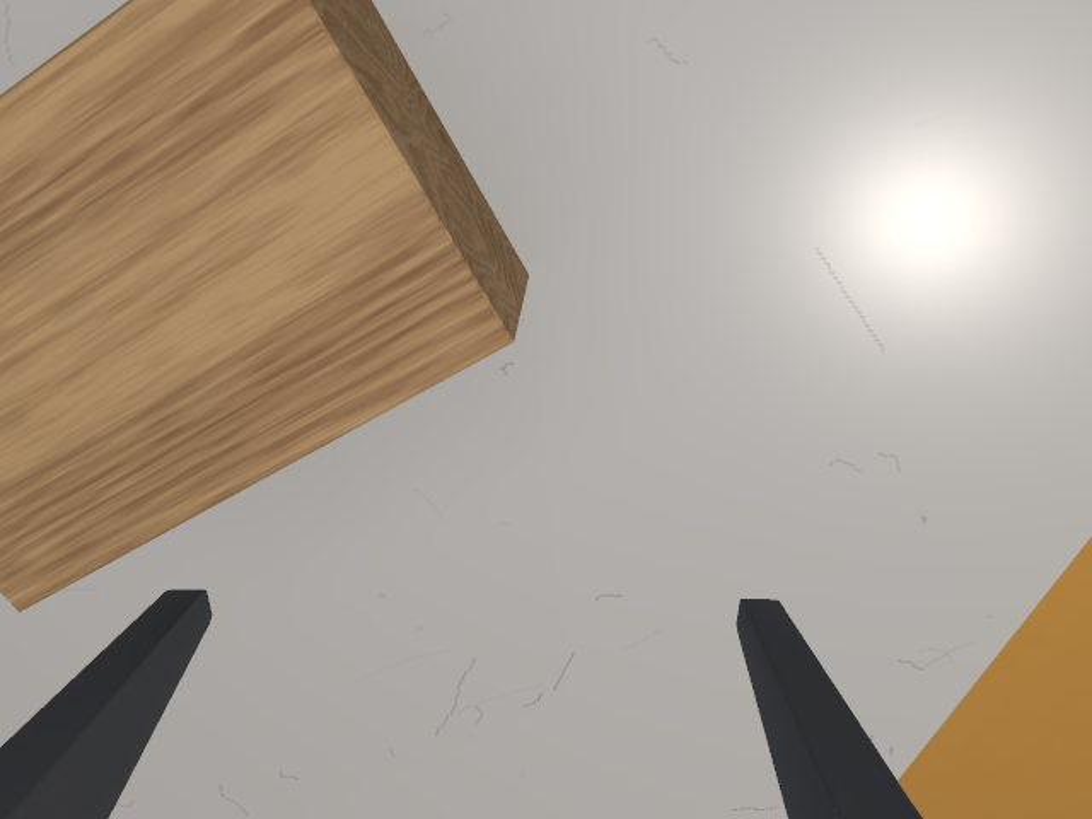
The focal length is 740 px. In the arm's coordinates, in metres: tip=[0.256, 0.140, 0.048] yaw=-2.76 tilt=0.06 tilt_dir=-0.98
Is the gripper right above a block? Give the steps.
Block: pixel (219, 267)
Where the gripper would land: (501, 457)
Gap right in the picture ≈ -0.031 m
Gap up in the picture ≈ 0.047 m
Picture right, in the arm's axes = (cos(yaw), sin(yaw)) = (cos(-2.76), sin(-2.76)) = (-0.928, -0.372)
Picture up, in the arm's axes = (-sin(yaw), cos(yaw)) = (0.372, -0.928)
Move = gap right * picture right + gap up * picture up = -0.031 * (-0.928, -0.372) + 0.047 * (0.372, -0.928) = (0.046, -0.032) m
Target = tip + move = (0.256, 0.140) + (0.046, -0.032) = (0.302, 0.108) m
Length of the move = sqrt(0.046^2 + (-0.032)^2) = 0.056 m
Lined up (within 0.02 m)? 0.056 >= 0.02, so no
